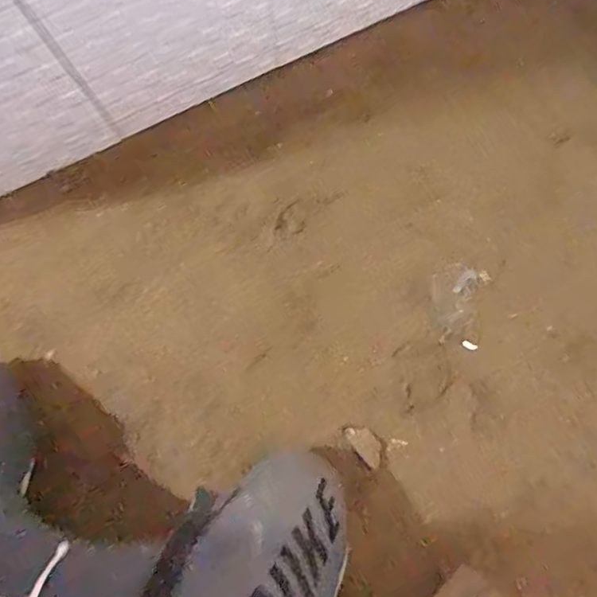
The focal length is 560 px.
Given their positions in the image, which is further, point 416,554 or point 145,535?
point 416,554

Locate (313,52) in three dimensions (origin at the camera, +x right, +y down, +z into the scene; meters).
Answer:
(0.023, -0.375, 0.847)

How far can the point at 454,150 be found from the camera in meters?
0.816

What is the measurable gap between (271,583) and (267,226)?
467 millimetres

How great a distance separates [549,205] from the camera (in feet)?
2.629

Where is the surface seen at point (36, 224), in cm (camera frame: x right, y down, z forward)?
(-38.3, -11.0, 85.0)

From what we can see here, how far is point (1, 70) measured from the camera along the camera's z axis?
0.622 metres

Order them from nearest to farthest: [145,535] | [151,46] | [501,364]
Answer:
1. [145,535]
2. [151,46]
3. [501,364]

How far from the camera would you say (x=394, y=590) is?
71.2 centimetres

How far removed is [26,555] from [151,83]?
56.8 cm

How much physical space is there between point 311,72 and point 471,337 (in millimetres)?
463

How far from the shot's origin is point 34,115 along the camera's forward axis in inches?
27.75

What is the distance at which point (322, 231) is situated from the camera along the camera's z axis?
814 mm

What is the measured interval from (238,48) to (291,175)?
0.609 ft

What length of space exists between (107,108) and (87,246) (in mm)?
204

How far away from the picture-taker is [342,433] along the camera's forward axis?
2.534ft

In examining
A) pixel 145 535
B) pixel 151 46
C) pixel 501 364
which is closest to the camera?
pixel 145 535

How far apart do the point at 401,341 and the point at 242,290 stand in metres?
0.237

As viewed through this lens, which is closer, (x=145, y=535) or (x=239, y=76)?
(x=145, y=535)

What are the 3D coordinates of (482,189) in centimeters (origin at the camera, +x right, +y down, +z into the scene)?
(27.1, -16.0, 80.7)

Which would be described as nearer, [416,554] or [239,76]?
[416,554]

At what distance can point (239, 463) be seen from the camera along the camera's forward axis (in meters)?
0.774

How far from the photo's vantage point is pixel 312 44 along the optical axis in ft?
2.725
